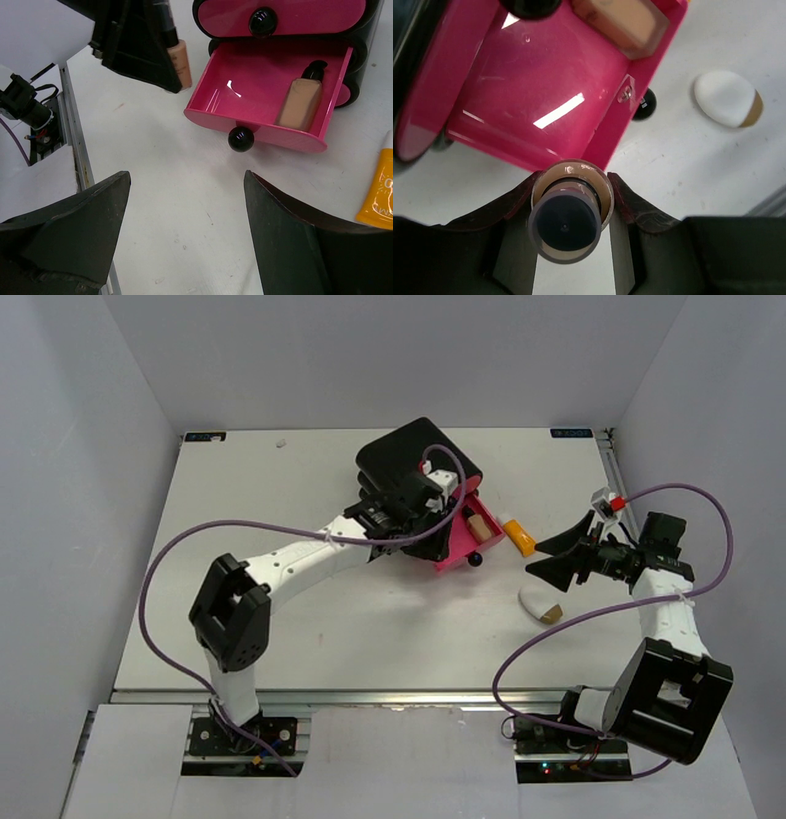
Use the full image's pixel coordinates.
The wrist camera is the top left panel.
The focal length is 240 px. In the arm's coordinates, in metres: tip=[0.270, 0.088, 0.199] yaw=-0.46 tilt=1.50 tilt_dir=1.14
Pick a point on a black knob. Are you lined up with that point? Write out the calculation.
Black knob: at (241, 139)
Spot straight below the gripper: (245, 246)
Gap right in the image ≈ 0.022 m
Gap up in the image ≈ 0.095 m
Image right, in the arm's axes = (cos(yaw), sin(yaw)) = (cos(-0.46), sin(-0.46)) = (0.896, -0.444)
Image up, in the arm's axes = (-sin(yaw), cos(yaw)) = (0.444, 0.896)
Move = gap right × image right + gap up × image up = 0.022 × (0.896, -0.444) + 0.095 × (0.444, 0.896) = (0.062, 0.075) m
Goal = tip + move = (0.270, 0.088) + (0.062, 0.075) = (0.332, 0.163) m
Length of the move = √(0.062² + 0.075²) = 0.097 m
Lined up (within 0.02 m)? 0.097 ≥ 0.02, so no
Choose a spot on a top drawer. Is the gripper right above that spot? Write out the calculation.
Top drawer: at (276, 15)
Spot straight below the gripper: (245, 246)
Gap right in the image ≈ 0.086 m
Gap up in the image ≈ 0.187 m
Image right, in the arm's axes = (cos(yaw), sin(yaw)) = (cos(-0.46), sin(-0.46)) = (0.896, -0.444)
Image up, in the arm's axes = (-sin(yaw), cos(yaw)) = (0.444, 0.896)
Move = gap right × image right + gap up × image up = 0.086 × (0.896, -0.444) + 0.187 × (0.444, 0.896) = (0.160, 0.129) m
Goal = tip + move = (0.270, 0.088) + (0.160, 0.129) = (0.430, 0.217) m
Length of the move = √(0.160² + 0.129²) = 0.206 m
Lined up (within 0.02 m)? 0.206 ≥ 0.02, so no
